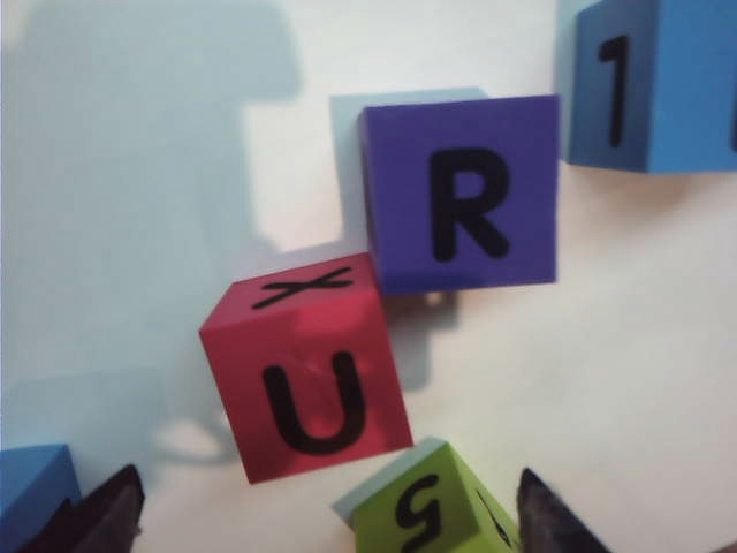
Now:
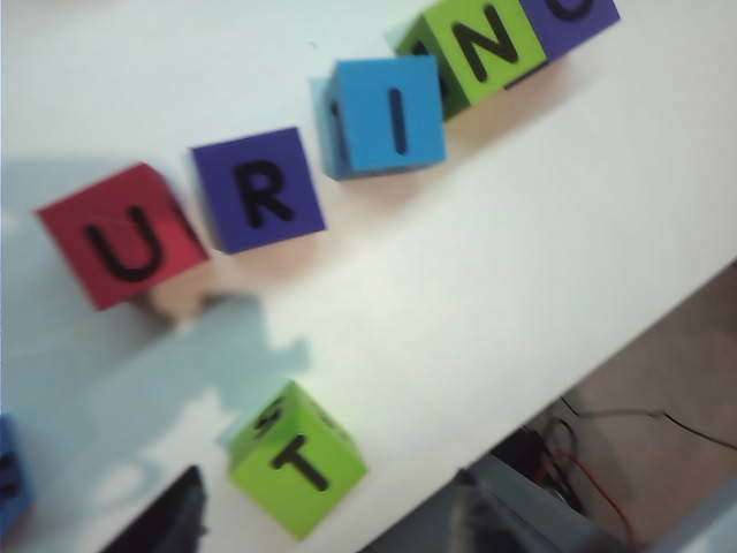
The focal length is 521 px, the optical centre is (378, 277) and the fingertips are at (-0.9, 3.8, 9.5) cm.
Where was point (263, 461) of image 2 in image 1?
out of view
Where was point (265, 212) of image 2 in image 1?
[462, 237]
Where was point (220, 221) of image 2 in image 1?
[382, 241]
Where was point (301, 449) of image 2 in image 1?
out of view
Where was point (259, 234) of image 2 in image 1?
[444, 273]
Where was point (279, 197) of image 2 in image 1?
[491, 215]
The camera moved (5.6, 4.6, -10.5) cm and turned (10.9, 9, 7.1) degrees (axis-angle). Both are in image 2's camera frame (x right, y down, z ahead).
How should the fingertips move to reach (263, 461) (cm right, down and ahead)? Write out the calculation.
In image 1: out of view, so can't triangulate
Estimated depth ~ 25.6 cm
Right of the camera = (x - centre x) * depth / focal length = (263 - 378) * 25.6 / 521 = -5.7 cm
Down from the camera = (y - centre y) * depth / focal length = (461 - 277) * 25.6 / 521 = 9.0 cm
Offset = (right, down, depth) - fingertips = (-5.7, 9.0, 25.6) - (-0.9, 3.8, 9.5) = (-4.8, 5.2, 16.1) cm
Would the fingertips close on that exact spot? no
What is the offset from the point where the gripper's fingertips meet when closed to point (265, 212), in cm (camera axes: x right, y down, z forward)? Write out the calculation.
In image 1: (462, 237)
Lens distortion: small
Corrected for the turn = (462, 237) rotated by (-10.9, -9, -7.1) degrees = (380, 331)
Shift in y = 331 - 212 = 119 px
Pixels from centre = 331 - 277 = 54 px
Depth = (focal length * move down - pixels from centre * move ahead) / shift = (521 * 4.6 - 54 * (-10.5)) / 119 = (2396.6 - (-567)) / 119 = 2963.6 / 119 = 24.9 cm
Right of the camera = (x - centre x) * depth / focal length = (265 - 378) * 24.9 / 521 = -5.4 cm
Down from the camera = (y - centre y) * depth / focal length = (212 - 277) * 24.9 / 521 = -3.1 cm
Offset = (right, down, depth) - fingertips = (-5.4, -3.1, 24.9) - (-0.9, 3.8, 9.5) = (-4.5, -6.9, 15.4) cm
Would the fingertips close on that exact spot? no
